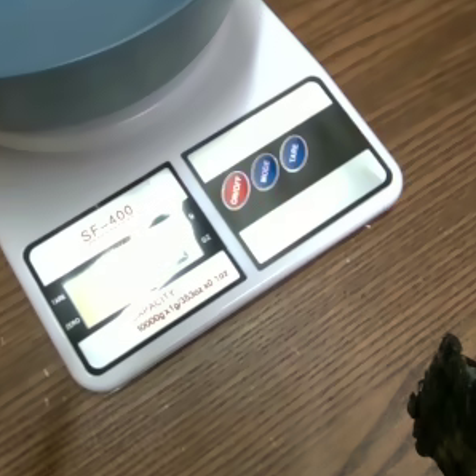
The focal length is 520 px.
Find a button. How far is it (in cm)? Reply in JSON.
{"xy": [237, 182], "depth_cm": 20.7}
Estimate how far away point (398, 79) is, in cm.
24.3
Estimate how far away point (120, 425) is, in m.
0.194
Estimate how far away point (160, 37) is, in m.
0.143
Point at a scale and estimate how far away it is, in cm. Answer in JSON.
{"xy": [158, 208], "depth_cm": 20.4}
